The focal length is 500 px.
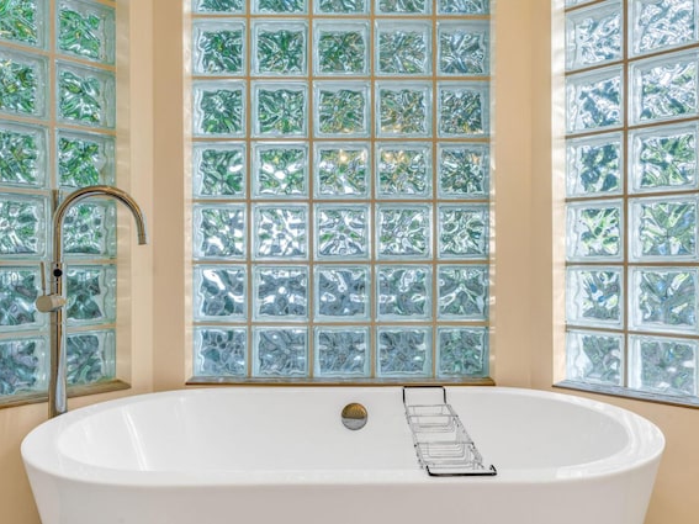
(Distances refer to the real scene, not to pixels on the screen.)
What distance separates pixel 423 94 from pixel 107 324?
1.31 metres

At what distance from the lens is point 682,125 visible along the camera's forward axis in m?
1.45

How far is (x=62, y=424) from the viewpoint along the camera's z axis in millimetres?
1206

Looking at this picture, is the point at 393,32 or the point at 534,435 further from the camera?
the point at 393,32

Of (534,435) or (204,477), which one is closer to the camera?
(204,477)

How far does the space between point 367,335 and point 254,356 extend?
400mm

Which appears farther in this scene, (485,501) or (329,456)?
(329,456)

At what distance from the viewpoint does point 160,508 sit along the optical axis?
33.3 inches

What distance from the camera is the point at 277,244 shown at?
5.72 ft

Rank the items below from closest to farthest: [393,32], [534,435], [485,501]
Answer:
[485,501], [534,435], [393,32]

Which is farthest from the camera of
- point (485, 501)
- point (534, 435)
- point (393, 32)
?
point (393, 32)

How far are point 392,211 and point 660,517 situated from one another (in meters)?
1.19

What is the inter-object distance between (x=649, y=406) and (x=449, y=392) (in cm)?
56

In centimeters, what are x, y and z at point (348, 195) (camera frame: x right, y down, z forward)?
(0, -23, 174)

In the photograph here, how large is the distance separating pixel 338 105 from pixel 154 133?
2.05 ft

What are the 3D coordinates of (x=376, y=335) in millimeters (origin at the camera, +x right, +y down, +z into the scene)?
(94, 256, 1731)

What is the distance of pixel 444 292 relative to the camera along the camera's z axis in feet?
5.70

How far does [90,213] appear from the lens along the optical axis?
161 cm

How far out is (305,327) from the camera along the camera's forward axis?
5.68 ft

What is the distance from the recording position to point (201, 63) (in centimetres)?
174

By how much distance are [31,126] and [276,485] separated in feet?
4.24

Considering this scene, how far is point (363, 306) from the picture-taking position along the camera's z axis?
1742 millimetres

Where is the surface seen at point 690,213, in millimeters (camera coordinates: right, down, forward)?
(994, -140, 1447)
